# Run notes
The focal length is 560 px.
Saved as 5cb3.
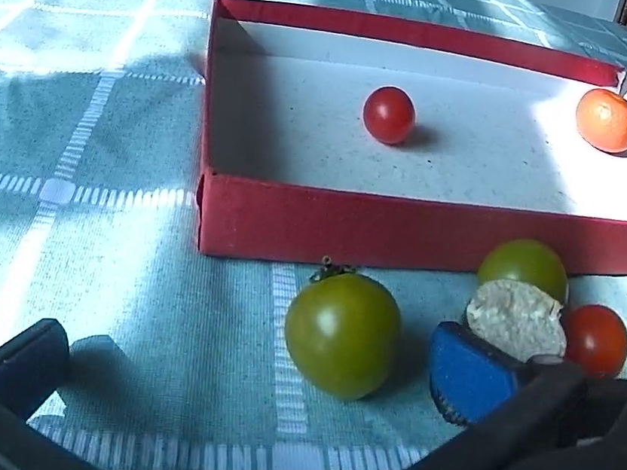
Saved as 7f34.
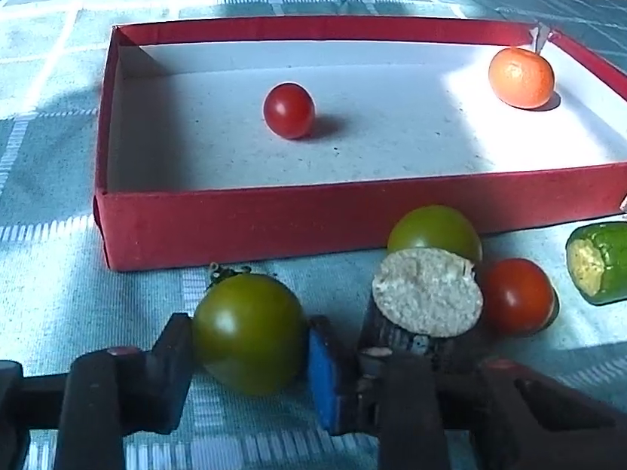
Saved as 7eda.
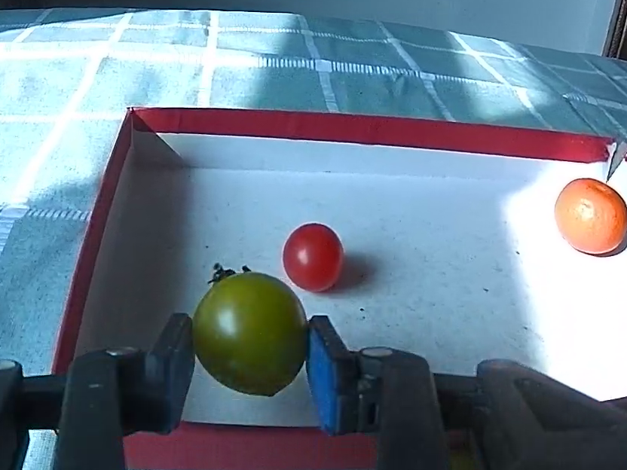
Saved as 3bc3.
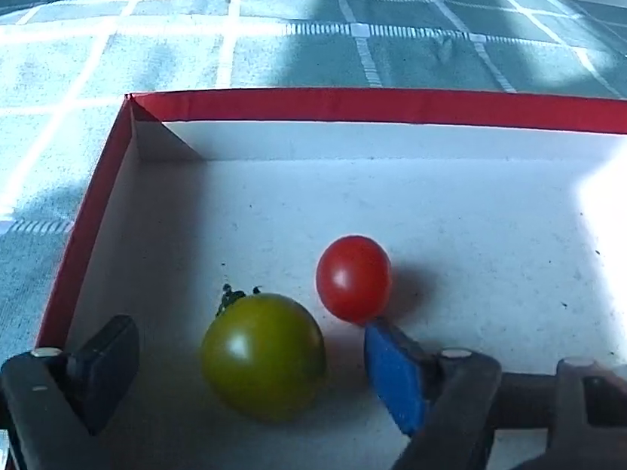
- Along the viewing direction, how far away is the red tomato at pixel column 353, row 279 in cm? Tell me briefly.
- Approximately 17.3 cm.
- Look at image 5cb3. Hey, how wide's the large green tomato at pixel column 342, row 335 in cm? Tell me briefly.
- Best guess: 3.3 cm.
